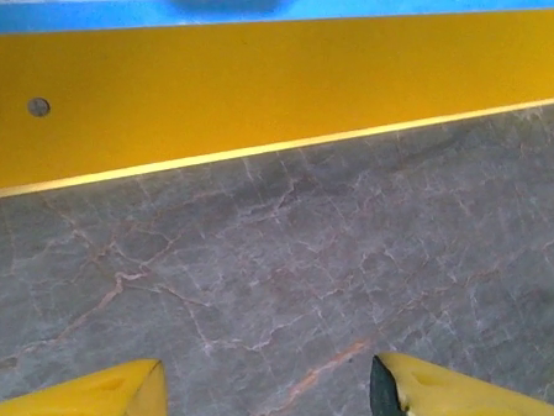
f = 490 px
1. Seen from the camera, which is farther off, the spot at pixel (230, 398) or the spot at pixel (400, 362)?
The spot at pixel (230, 398)
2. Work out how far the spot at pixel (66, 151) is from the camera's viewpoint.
22.1 centimetres
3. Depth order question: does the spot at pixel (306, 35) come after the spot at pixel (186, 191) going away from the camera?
Yes
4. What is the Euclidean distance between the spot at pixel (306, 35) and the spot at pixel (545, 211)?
21.0 centimetres
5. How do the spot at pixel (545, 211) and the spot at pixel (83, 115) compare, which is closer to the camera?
The spot at pixel (83, 115)
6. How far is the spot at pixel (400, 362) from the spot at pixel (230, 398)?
16.6 centimetres
